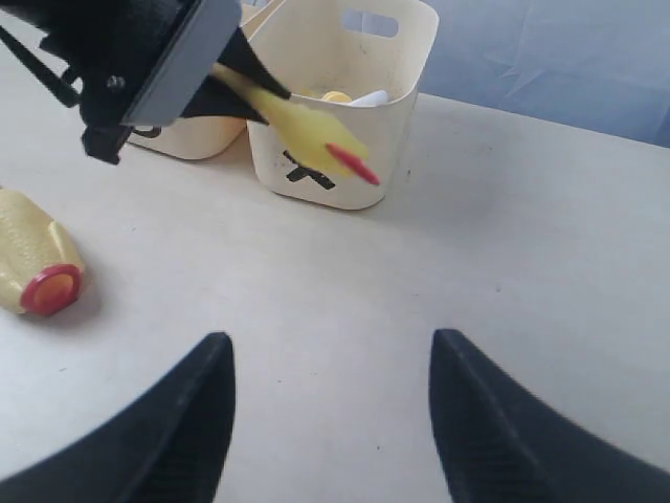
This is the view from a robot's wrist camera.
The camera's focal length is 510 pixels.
The camera sees the point at (490, 57) at a depth of thirty-two inches.
As the crow flies, the point at (507, 387) to the point at (21, 368) is eighteen inches.
The point at (21, 368) is farther from the camera than the point at (507, 387) by thirteen inches.
